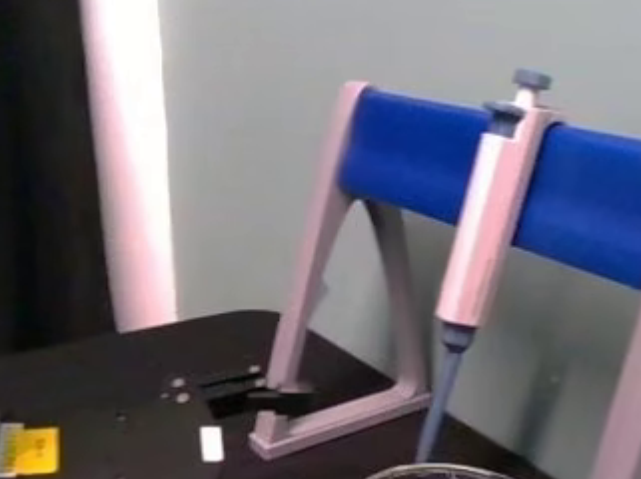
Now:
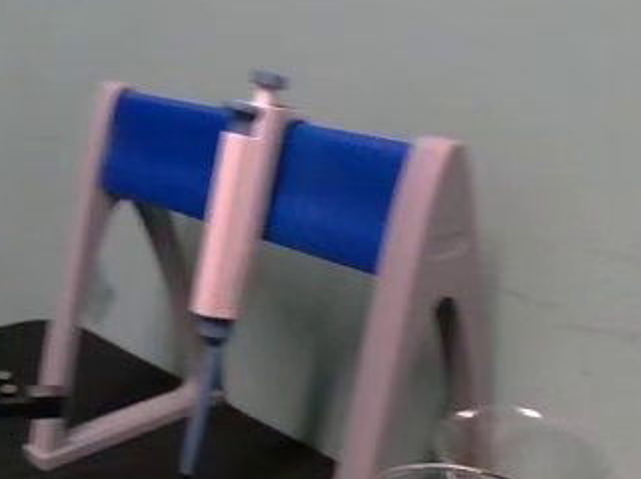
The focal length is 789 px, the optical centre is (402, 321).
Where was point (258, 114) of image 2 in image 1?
[521, 116]
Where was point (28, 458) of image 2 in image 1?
[253, 446]
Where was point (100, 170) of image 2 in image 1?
[339, 169]
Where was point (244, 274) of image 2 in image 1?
[492, 280]
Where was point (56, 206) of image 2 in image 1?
[278, 202]
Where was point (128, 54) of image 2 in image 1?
[362, 54]
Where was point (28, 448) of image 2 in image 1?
[254, 436]
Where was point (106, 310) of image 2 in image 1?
[319, 305]
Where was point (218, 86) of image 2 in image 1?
[454, 86]
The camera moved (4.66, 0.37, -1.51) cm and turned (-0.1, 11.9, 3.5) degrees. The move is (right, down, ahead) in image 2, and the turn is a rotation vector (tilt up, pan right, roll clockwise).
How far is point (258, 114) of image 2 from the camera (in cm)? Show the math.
Same point in image 1: (521, 116)
Lens distortion: small
Corrected for the turn = (521, 116) rotated by (0.1, -11.9, -3.5) degrees = (344, 114)
Parallax in x = 344 - 258 = 86 px
Pixels from centre = 344 - 402 = -58 px
Depth = (focal length * move right - pixels from centre * move ahead) / parallax = (789 * 4.66 - (-58) * (-1.51)) / 86 = (3676.74 - 87.58) / 86 = 3589.16 / 86 = 41.7 cm
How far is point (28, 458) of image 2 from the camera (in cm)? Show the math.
Same point in image 1: (253, 446)
Lens distortion: small
Corrected for the turn = (253, 446) rotated by (0.1, -11.9, -3.5) degrees = (83, 467)
Parallax in x = 83 - 28 = 55 px
Pixels from centre = 83 - 402 = -319 px
Depth = (focal length * move right - pixels from centre * move ahead) / parallax = (789 * 4.66 - (-319) * (-1.51)) / 55 = (3676.74 - 481.69) / 55 = 3195.05 / 55 = 58.1 cm
